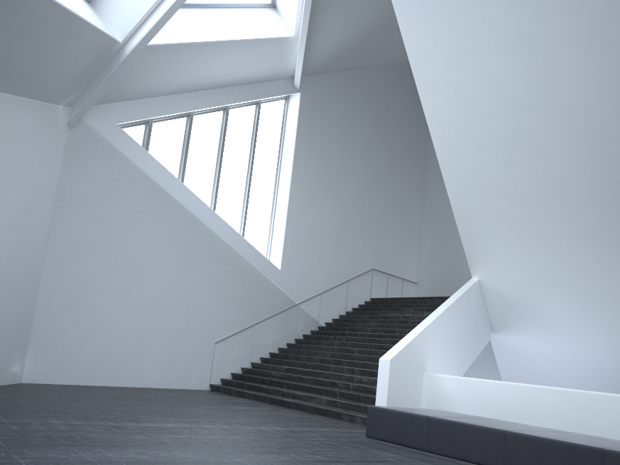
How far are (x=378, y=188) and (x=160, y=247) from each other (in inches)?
418

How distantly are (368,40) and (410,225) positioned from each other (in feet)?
26.3

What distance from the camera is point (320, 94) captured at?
21428mm

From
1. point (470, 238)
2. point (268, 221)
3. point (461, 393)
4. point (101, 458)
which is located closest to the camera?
point (101, 458)

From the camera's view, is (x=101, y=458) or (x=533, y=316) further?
(x=533, y=316)

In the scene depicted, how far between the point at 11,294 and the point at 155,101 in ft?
20.6

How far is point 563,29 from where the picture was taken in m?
9.99

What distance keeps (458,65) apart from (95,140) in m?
8.23

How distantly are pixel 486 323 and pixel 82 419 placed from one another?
12210 mm

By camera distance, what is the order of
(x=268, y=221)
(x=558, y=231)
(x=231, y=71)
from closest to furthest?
1. (x=558, y=231)
2. (x=231, y=71)
3. (x=268, y=221)

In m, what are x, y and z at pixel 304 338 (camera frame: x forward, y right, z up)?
(20.15, -0.18, -3.42)

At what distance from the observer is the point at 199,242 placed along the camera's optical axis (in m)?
16.9

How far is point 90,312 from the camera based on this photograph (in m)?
14.3

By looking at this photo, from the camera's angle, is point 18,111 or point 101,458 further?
point 18,111

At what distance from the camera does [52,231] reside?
13644mm

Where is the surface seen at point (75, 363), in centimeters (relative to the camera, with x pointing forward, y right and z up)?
(1392, -519, -291)

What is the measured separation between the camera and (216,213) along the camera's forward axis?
17426 millimetres

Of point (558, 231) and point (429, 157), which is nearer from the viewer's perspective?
point (558, 231)

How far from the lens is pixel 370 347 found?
667 inches

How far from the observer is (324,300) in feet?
69.3

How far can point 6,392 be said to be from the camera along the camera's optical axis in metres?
10.9

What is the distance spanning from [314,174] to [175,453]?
49.7 feet

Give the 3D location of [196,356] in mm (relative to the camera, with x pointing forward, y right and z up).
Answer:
(16649, -3012, -3278)
